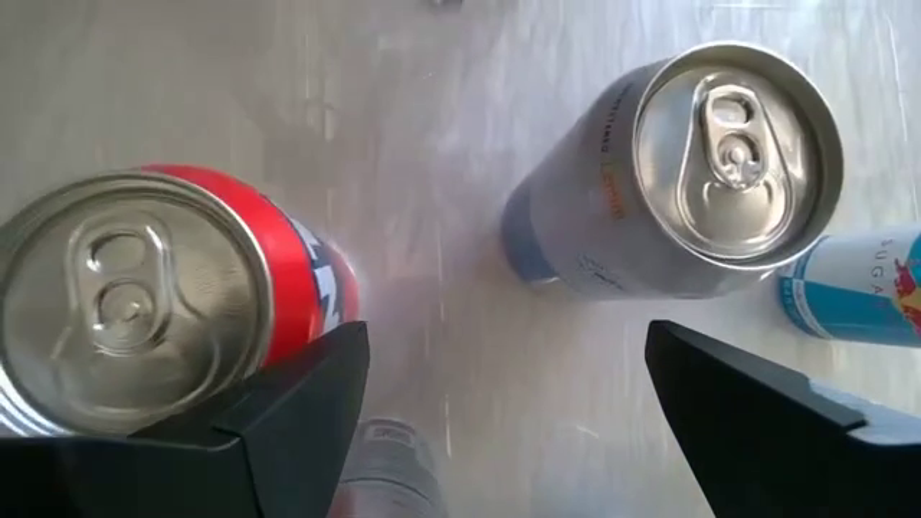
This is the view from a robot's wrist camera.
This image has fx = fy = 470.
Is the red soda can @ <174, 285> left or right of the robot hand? left
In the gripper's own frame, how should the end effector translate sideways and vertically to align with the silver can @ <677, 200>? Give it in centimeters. right 3.6; up 3.1
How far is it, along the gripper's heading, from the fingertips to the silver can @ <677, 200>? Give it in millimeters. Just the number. 7
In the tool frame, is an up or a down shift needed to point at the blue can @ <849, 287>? down
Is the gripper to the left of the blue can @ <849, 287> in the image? yes
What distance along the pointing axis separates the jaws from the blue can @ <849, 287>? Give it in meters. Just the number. 0.084
